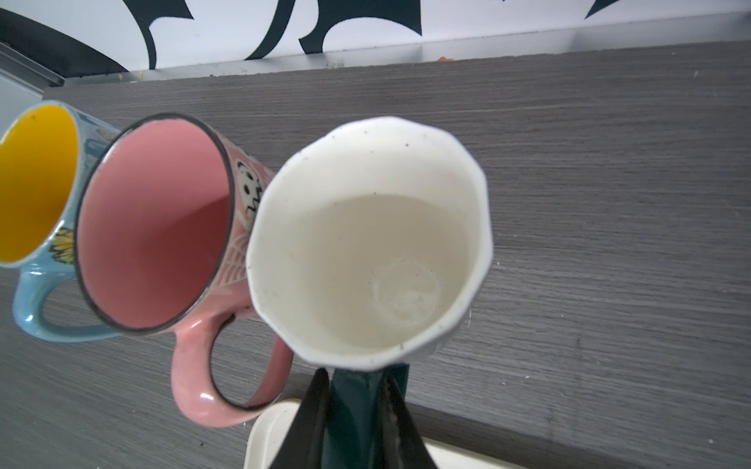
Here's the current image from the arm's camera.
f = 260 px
Which direction should a lid resting on the blue mug near (x=56, y=140) be shifted in the image to cover the teal handle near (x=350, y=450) instead, left or right?
Answer:
Right
Which way should the pink mug near (x=176, y=188) slide to reach the farther side edge of the photo, right or left?
Answer:
Right
If the wrist camera were aimed at the teal handle, which way should it pan to aim at the pink mug near (x=176, y=188), right or left?
Answer:
Left
Treating the picture as a map oriented with north at the top, which is further south: the blue mug near (x=56, y=140) or the teal handle?
Answer:
The teal handle
Suppose a person claims the teal handle is closer to the lens than the pink mug near (x=176, y=188). Is that person wrong or right?
Answer:
Right
Compared with the right side of the image, does the left side show less or more of the blue mug near (x=56, y=140)?
Answer:
More
